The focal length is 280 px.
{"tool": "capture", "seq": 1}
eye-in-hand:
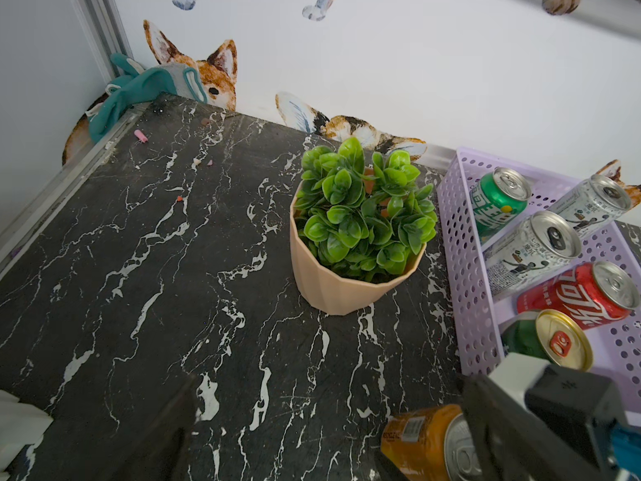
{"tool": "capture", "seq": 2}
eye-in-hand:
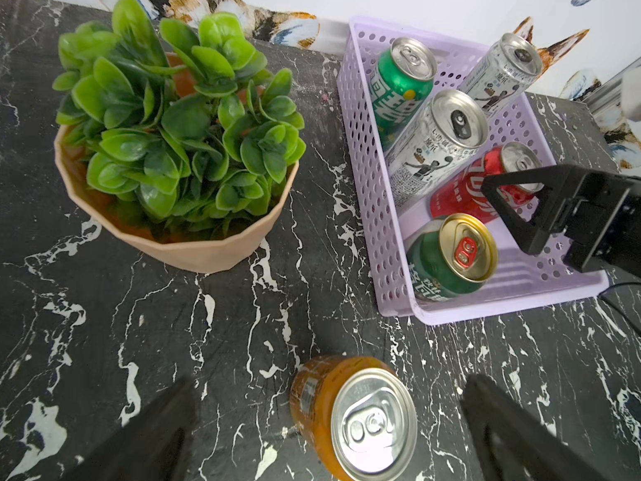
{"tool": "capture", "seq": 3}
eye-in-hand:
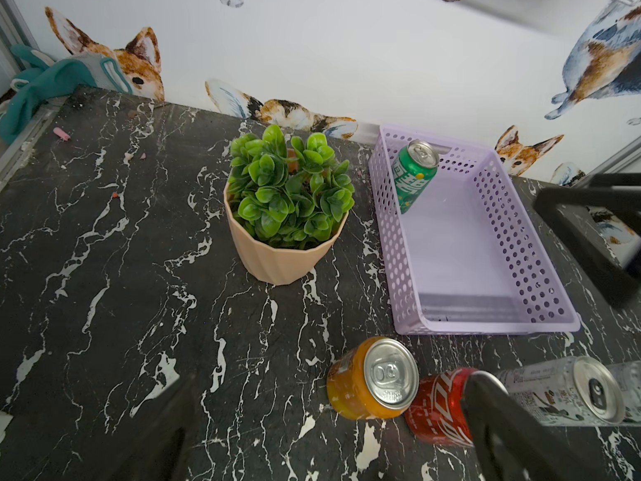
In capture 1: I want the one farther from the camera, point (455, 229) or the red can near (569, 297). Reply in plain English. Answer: Point (455, 229) is further away.
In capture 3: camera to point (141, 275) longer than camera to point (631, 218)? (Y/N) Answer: Y.
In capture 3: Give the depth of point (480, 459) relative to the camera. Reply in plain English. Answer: Depth: 87 mm.
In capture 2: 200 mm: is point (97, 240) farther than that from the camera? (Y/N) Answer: Y.
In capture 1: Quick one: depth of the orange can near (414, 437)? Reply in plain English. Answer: It's roughly 219 mm from the lens.
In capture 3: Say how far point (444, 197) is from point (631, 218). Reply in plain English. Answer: Estimated: 389 mm.
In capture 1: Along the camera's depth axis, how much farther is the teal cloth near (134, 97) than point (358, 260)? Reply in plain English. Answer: 214 mm more distance.
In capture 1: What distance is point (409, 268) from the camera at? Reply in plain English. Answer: It's about 256 mm away.
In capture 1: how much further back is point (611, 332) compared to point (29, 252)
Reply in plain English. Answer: 57 mm farther.
